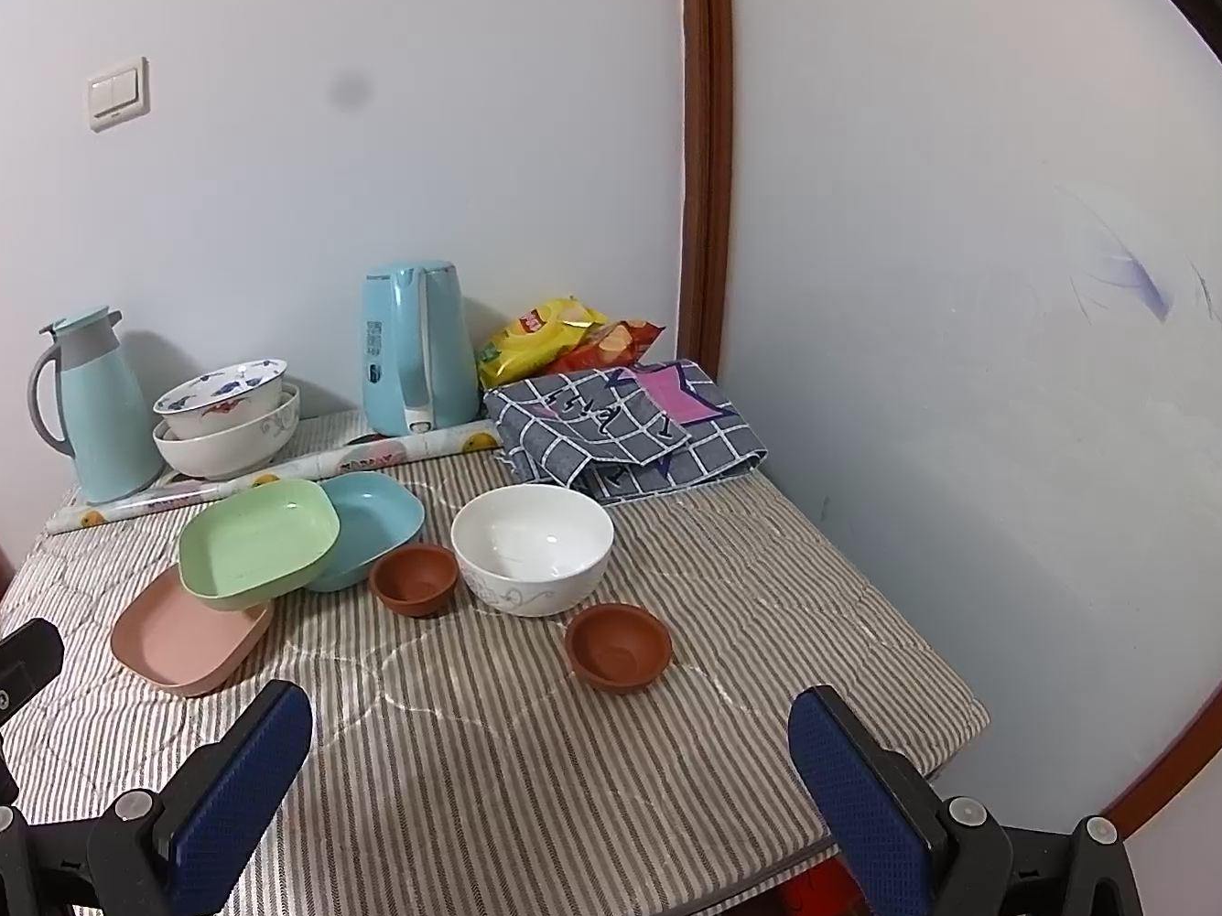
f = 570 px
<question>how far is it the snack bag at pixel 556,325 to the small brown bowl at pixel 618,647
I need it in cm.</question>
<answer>Roughly 45.7 cm in a straight line.</answer>
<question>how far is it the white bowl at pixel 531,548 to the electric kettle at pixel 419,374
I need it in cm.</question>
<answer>Roughly 23.7 cm in a straight line.</answer>
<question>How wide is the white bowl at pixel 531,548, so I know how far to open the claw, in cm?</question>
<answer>Just about 11.9 cm.</answer>
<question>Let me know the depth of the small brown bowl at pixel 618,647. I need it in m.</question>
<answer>The depth is 0.398 m.</answer>
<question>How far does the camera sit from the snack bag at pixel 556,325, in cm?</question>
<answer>69.5 cm or so.</answer>
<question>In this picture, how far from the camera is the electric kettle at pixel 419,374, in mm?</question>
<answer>Somewhere near 568 mm.</answer>
